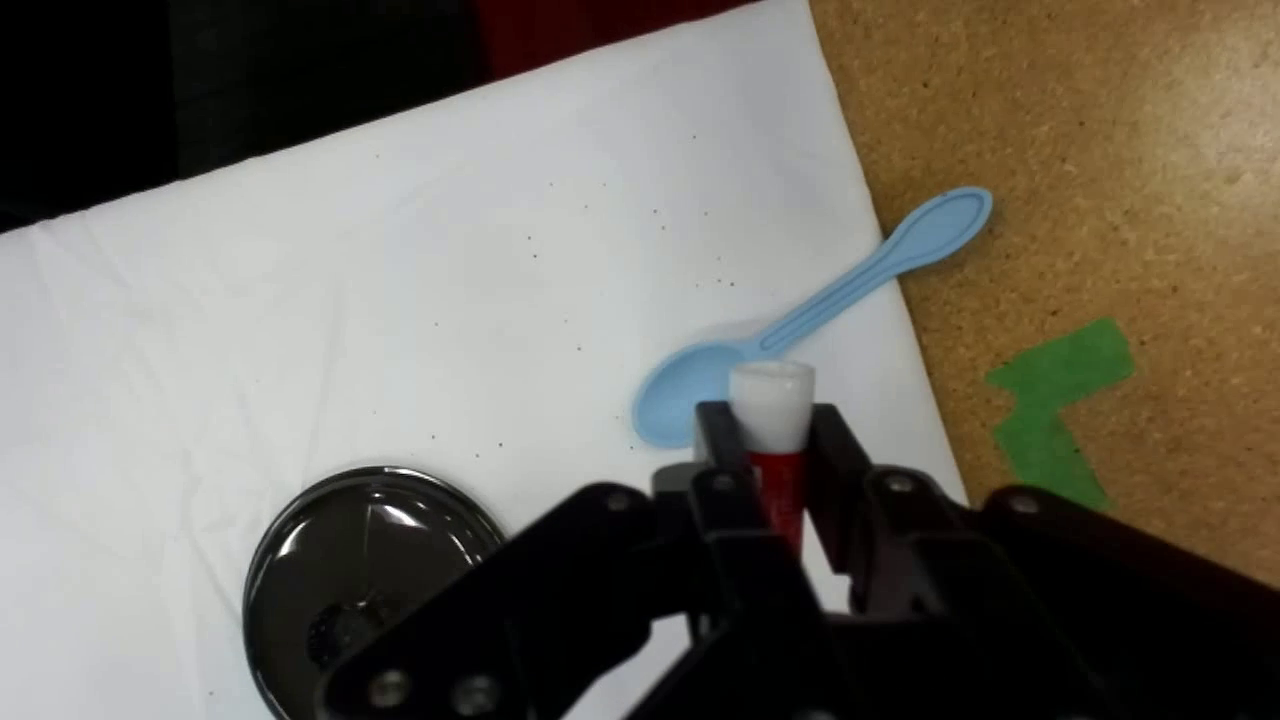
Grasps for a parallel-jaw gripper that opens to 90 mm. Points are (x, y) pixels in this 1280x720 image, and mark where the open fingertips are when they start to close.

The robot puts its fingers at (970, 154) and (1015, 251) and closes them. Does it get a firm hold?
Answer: No

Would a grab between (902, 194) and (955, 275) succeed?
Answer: Yes

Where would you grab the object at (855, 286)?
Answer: [[874, 203], [924, 296]]

